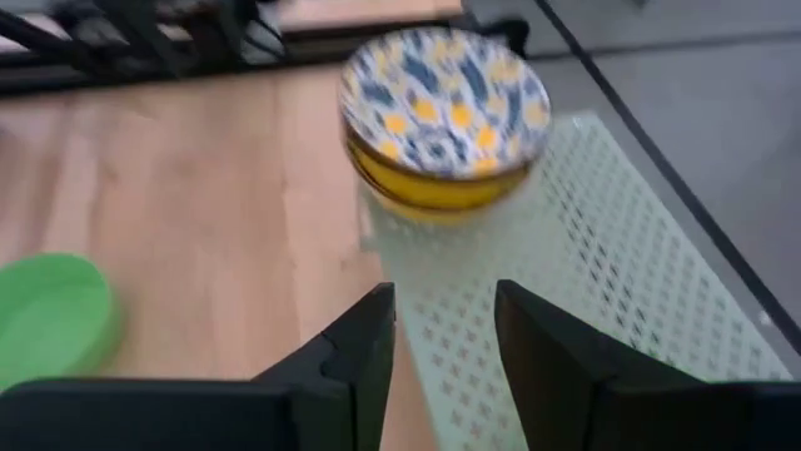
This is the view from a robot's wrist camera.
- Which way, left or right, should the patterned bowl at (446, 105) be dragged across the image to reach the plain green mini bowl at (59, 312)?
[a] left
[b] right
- a
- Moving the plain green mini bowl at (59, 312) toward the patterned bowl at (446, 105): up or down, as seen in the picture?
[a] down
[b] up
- b
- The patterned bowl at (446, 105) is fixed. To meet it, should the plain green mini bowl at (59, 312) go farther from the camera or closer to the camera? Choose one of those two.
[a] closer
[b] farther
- a
